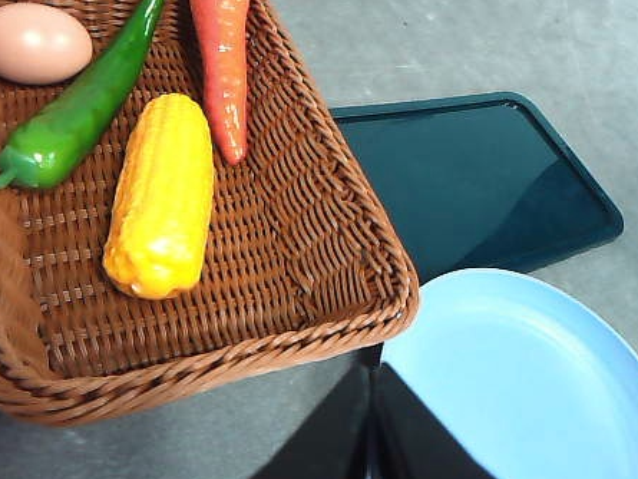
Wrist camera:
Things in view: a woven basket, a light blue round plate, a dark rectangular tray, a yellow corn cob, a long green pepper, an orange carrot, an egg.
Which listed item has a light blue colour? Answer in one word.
Plate
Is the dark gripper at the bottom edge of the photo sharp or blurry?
It is blurry
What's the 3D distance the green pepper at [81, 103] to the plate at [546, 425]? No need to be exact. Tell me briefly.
~318 millimetres
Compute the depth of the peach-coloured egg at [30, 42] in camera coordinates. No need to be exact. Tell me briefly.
It's roughly 362 millimetres from the lens.
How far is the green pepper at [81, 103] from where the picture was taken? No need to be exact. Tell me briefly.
354 millimetres, roughly.
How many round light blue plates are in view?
Just one
